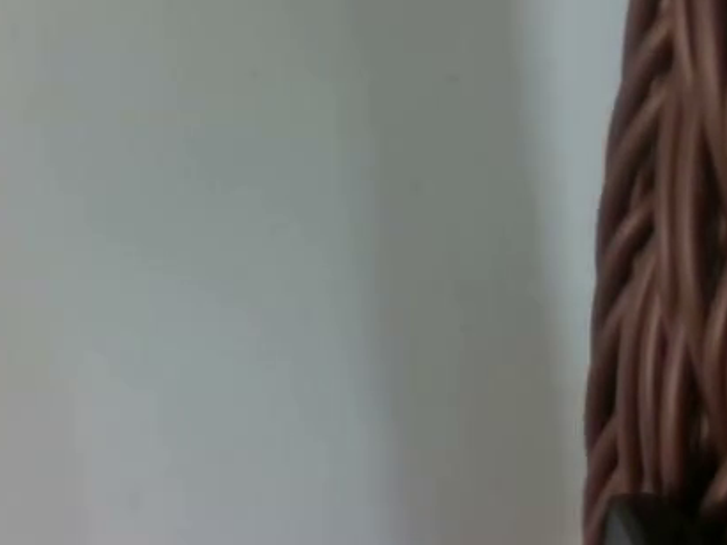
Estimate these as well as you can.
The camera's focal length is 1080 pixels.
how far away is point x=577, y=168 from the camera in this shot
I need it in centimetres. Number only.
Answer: 30.9
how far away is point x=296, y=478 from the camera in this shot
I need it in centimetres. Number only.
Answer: 27.1
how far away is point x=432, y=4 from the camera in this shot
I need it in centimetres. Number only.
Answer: 28.0
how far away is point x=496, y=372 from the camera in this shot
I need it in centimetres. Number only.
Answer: 30.0
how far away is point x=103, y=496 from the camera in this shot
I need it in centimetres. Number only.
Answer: 24.5
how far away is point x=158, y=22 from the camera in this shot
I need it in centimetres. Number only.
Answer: 23.9
